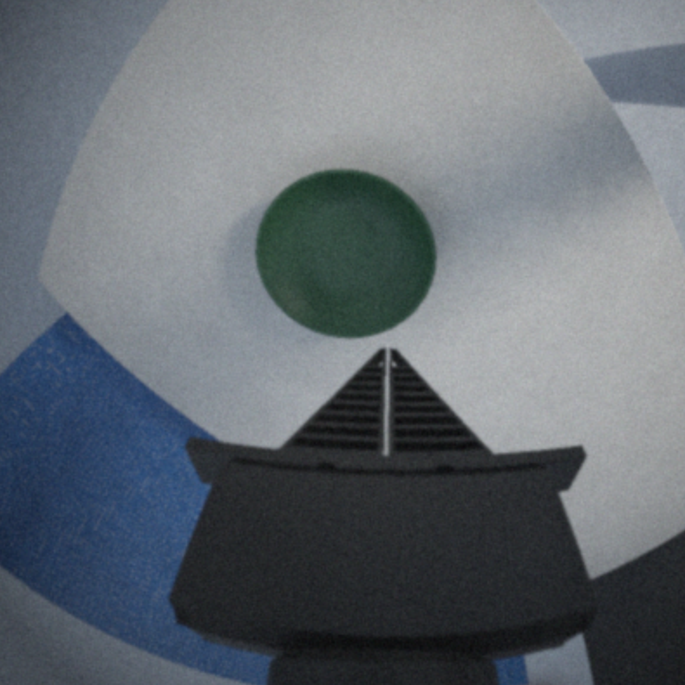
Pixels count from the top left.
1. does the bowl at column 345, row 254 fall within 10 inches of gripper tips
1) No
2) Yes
2) Yes
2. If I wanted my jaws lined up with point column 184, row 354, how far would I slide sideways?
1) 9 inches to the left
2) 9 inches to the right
1) 9 inches to the left
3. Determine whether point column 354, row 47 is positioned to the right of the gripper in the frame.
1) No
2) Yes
1) No
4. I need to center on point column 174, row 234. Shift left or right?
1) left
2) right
1) left
